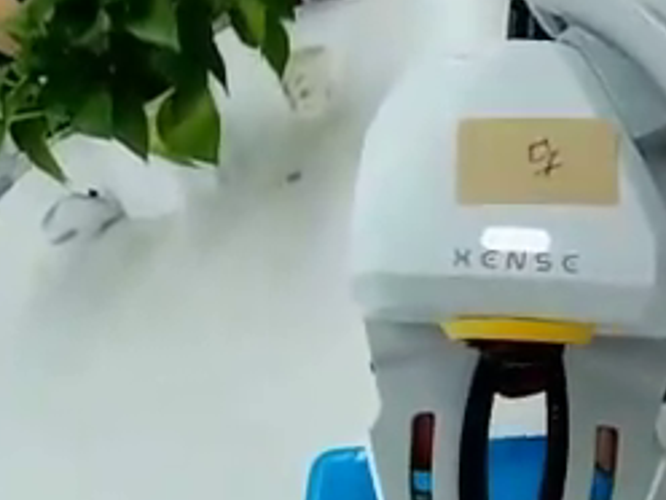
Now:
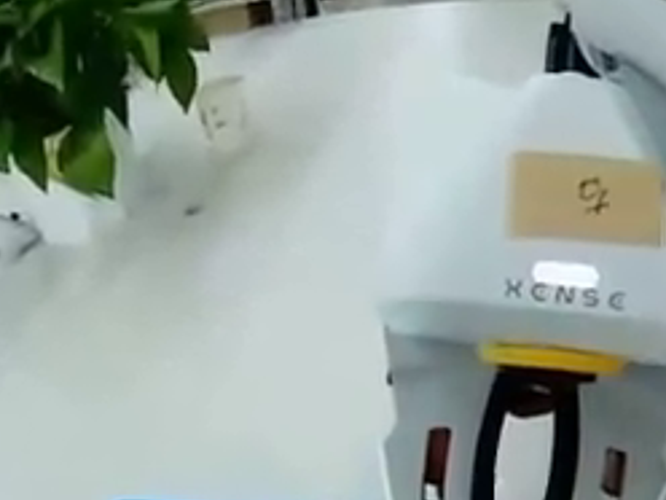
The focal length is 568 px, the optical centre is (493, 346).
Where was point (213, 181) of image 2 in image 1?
[302, 149]
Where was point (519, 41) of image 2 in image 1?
hidden
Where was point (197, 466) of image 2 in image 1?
[372, 423]
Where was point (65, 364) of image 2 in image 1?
[183, 335]
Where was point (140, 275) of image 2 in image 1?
[251, 243]
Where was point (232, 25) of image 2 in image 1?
hidden
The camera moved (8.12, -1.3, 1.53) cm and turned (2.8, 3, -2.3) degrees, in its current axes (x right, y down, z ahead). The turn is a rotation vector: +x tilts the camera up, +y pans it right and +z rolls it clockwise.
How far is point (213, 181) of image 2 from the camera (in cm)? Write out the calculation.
Match in image 1: (302, 149)
Lens distortion: too large to triangulate
Depth by eye ≈ 54.7 cm
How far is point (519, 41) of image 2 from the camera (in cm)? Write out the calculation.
Match in image 1: hidden, so can't triangulate
Depth by eye ≈ 94.7 cm
